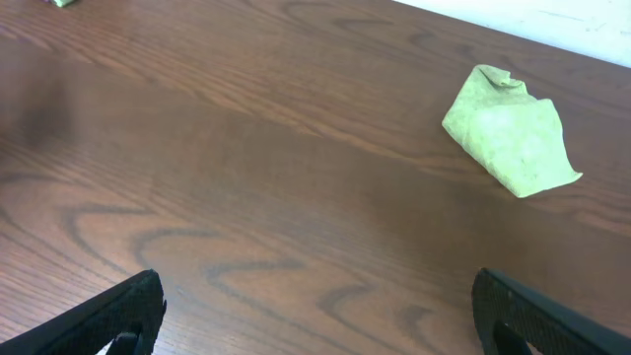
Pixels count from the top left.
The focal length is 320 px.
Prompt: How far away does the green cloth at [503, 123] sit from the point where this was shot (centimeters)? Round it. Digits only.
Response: 46

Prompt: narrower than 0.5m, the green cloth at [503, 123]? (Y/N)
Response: Y

